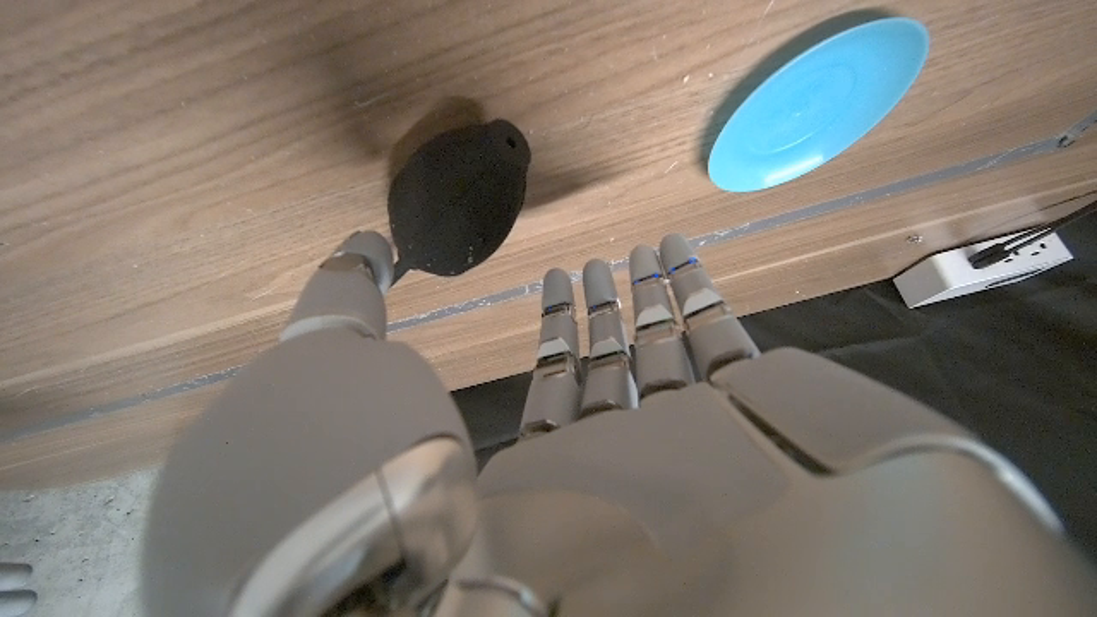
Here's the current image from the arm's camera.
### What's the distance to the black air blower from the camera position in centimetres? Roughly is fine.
15 cm

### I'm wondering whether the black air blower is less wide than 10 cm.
yes

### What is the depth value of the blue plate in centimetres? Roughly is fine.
20 cm

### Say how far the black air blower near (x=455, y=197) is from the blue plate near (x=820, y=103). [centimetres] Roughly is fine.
19 cm

